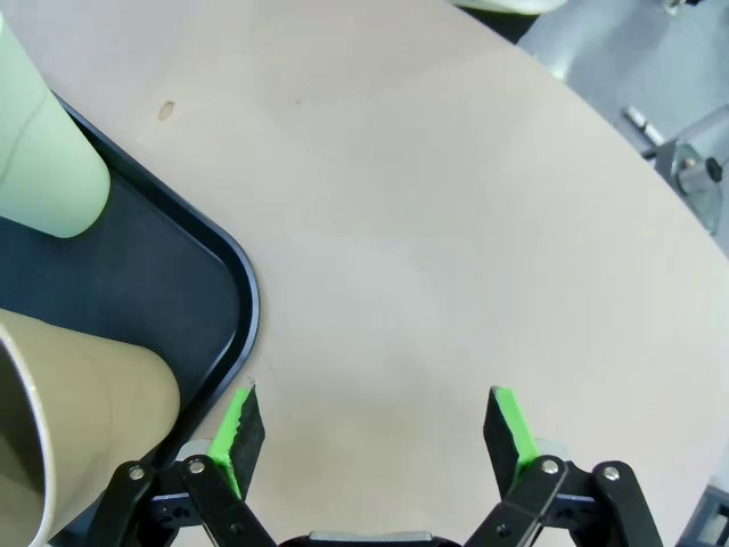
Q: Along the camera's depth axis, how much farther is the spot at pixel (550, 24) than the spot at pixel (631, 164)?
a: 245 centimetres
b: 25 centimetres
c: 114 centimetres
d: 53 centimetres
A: c
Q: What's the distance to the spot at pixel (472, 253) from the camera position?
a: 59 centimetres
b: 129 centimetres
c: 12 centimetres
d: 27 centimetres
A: d
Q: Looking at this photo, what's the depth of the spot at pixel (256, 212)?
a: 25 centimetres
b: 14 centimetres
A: a
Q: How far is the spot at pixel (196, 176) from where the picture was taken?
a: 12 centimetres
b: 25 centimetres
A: b
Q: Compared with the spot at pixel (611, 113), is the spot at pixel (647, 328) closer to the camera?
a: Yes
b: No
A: a
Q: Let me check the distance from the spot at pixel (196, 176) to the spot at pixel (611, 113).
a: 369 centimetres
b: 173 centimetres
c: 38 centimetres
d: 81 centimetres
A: b
